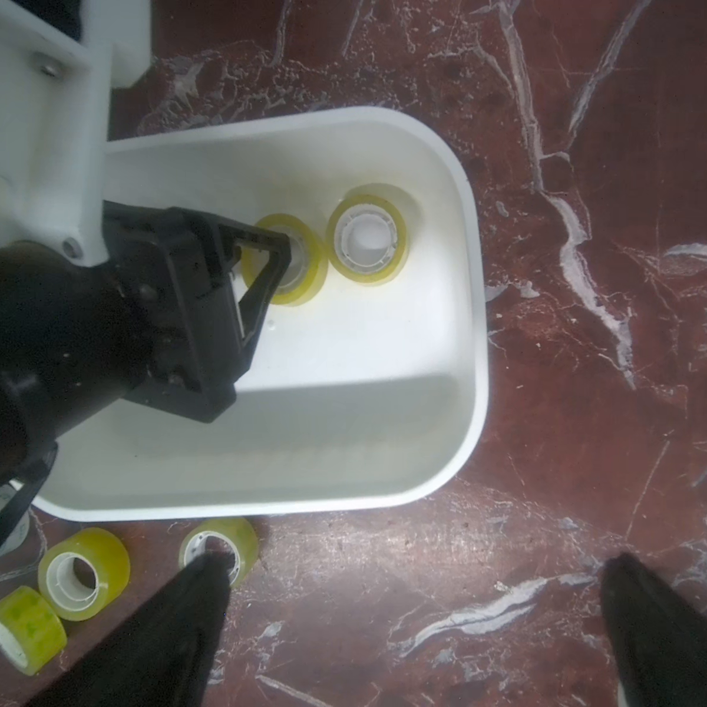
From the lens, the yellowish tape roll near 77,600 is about 10.0 inches away.
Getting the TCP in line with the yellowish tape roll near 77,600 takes 8.5 inches left and 6.4 inches down.
